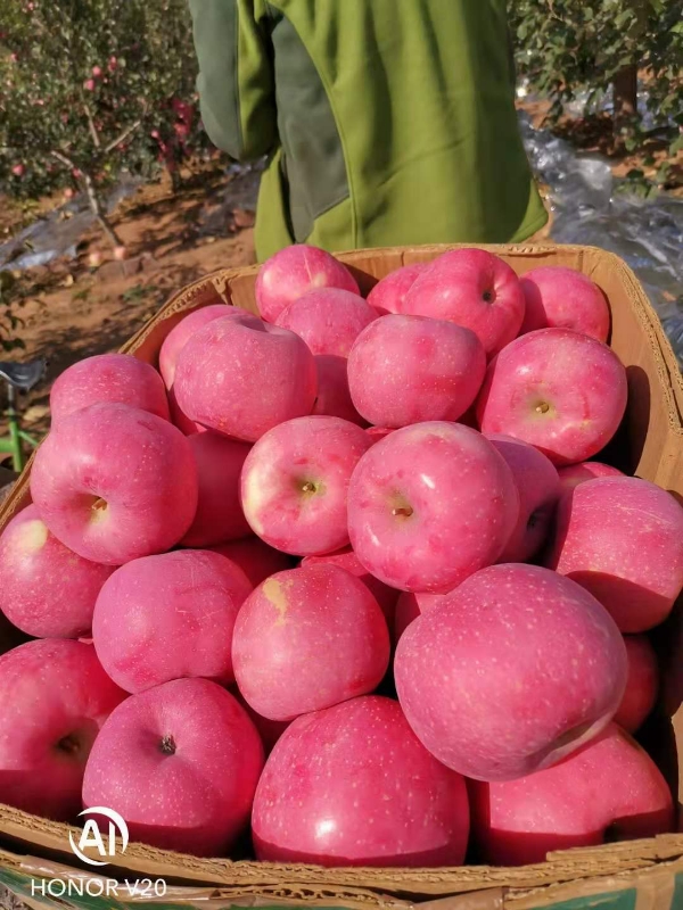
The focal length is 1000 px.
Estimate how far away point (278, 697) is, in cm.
42.8
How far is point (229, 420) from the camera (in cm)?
51.4
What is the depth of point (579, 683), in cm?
36.7
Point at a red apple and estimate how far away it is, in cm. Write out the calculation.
Location: (510, 678)
Opposite edges: (405, 714), (617, 630)
Apparent size = sqrt((617 - 405)^2 + (714 - 630)^2) = 228 px
True size: about 8.6 cm
Distance = focal length * true size / apparent size = 1000 * 8.6 / 228 = 37.7 cm
